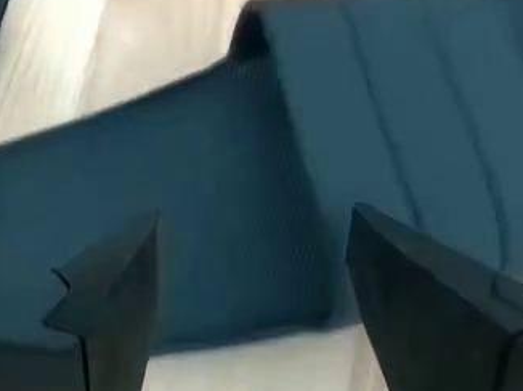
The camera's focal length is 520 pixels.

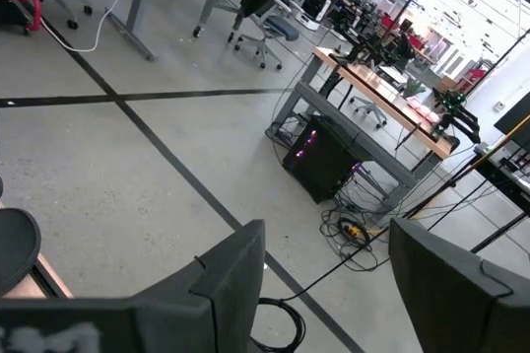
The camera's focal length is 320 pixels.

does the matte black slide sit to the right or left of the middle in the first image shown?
right
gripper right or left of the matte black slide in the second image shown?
right
